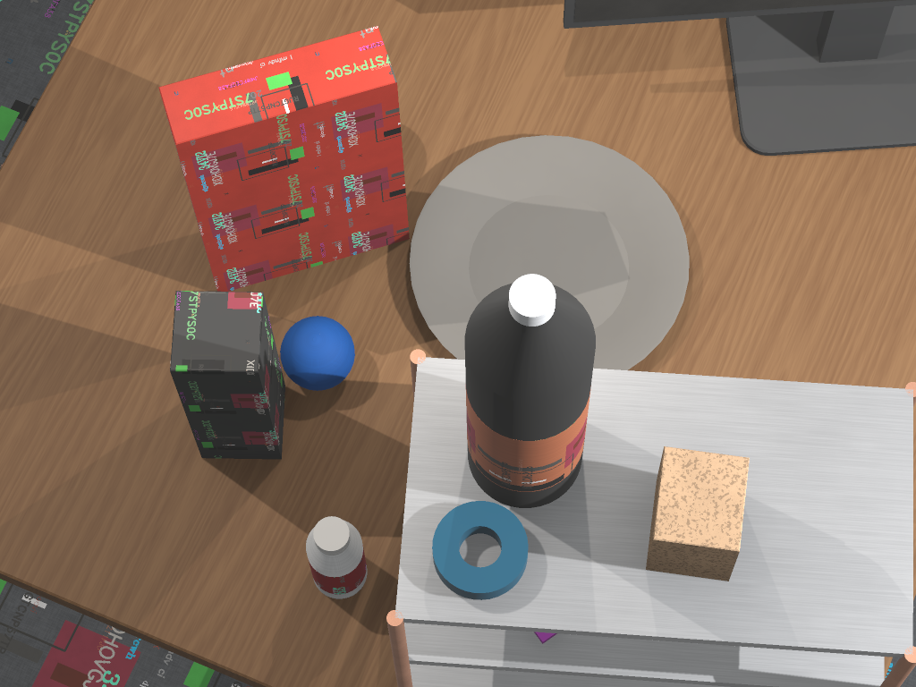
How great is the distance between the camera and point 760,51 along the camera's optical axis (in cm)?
215.0

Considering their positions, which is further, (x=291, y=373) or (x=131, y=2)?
(x=131, y=2)

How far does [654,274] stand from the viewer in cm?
206.4

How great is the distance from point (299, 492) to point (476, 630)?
267mm

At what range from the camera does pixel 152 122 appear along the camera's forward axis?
214.1cm

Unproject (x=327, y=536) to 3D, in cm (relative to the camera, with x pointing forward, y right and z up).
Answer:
(186.6, -10.8, -16.0)

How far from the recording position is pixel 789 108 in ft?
6.977

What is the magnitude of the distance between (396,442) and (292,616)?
0.183 meters

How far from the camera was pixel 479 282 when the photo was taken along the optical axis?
207.1 cm

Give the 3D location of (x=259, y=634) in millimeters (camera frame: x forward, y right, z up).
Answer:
(1956, -172, -253)

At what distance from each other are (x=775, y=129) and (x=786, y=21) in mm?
116

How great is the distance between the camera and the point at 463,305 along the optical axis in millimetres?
2058

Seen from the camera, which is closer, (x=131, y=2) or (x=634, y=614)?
(x=634, y=614)

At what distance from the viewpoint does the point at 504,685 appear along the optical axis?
6.313 feet

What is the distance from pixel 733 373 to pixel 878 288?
0.160m

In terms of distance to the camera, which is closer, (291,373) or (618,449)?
(618,449)

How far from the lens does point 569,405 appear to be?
1526mm
